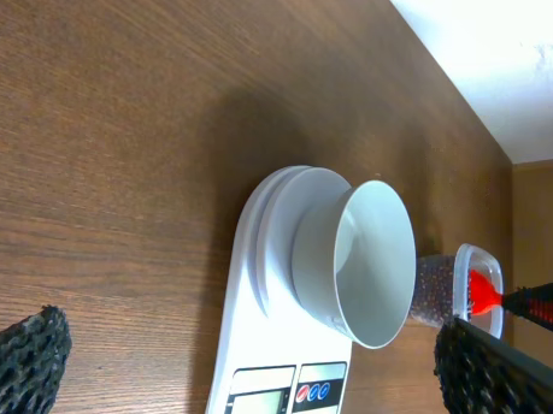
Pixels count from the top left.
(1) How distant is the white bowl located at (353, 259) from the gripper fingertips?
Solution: 25.2 centimetres.
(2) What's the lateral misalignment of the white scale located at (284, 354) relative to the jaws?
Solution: Right: 1.9 centimetres.
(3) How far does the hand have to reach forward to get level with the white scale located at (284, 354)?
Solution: 14.4 centimetres.
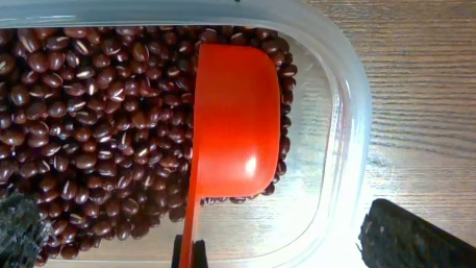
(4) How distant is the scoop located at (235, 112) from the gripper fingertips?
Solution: 3.4 centimetres.
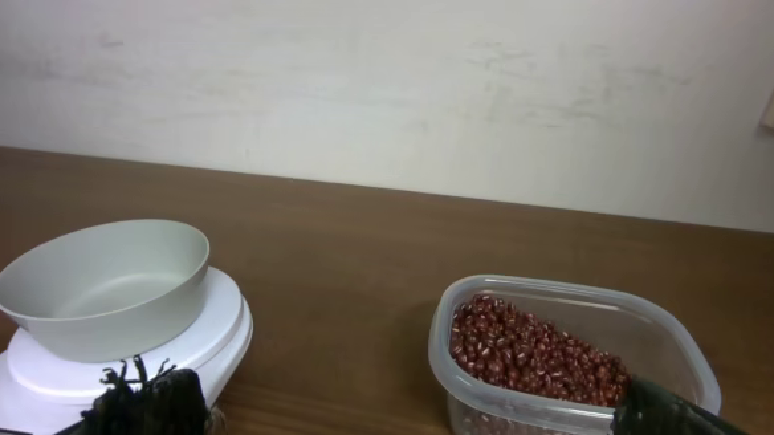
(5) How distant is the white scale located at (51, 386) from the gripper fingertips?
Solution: 27.4 centimetres.
